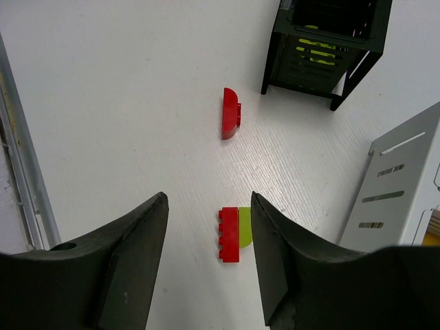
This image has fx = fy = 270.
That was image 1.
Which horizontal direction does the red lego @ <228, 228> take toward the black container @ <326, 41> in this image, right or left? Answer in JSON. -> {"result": "right"}
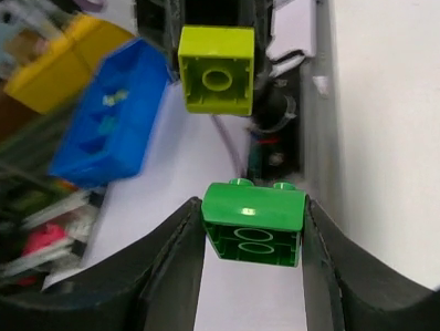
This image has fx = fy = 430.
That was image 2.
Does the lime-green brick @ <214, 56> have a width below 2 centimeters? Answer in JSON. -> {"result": false}
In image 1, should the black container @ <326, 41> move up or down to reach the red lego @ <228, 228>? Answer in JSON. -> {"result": "down"}
